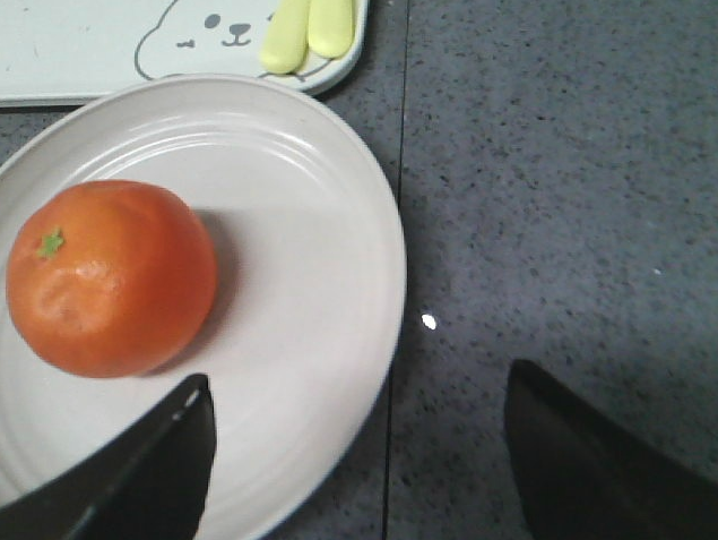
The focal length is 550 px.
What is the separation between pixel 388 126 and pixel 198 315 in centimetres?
12.0

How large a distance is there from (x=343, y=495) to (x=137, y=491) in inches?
4.65

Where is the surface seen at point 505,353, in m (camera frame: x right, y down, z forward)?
(0.052, 0.030, 0.196)

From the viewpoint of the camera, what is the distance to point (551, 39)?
10.03 inches

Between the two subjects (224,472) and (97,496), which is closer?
(97,496)

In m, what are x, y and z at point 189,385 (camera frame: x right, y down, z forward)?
(-0.032, 0.022, 0.107)

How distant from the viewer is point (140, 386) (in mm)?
218

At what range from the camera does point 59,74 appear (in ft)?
1.023

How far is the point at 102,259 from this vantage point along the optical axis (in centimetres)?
17.7

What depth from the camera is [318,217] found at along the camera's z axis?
0.232 metres

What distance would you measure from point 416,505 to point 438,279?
0.081 metres

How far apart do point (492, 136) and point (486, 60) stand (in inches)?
1.73

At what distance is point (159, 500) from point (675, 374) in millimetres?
164

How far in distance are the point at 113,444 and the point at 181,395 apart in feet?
0.054

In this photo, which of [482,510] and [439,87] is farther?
[439,87]

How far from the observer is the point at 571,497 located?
0.088m

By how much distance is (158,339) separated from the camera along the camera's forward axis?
0.617ft

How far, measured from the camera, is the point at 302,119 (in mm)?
236

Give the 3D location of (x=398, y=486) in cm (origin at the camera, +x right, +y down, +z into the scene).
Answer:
(1.3, 7.1, 18.5)

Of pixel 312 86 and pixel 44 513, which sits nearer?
pixel 44 513

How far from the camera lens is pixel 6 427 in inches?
8.56

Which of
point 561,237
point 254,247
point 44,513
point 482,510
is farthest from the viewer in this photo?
point 254,247

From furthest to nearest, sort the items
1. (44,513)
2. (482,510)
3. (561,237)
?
(561,237), (482,510), (44,513)
